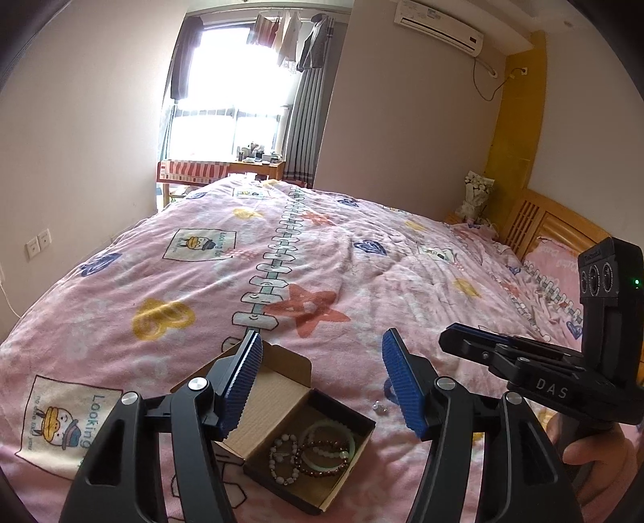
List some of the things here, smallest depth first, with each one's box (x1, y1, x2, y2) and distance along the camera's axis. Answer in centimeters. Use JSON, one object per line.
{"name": "brown bead bracelet", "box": [294, 440, 349, 478], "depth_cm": 26.8}
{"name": "open cardboard box", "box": [171, 342, 376, 515], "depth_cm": 29.3}
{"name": "wooden desk", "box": [161, 161, 286, 208], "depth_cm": 188.8}
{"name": "gray curtain", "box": [285, 20, 347, 188], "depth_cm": 202.5}

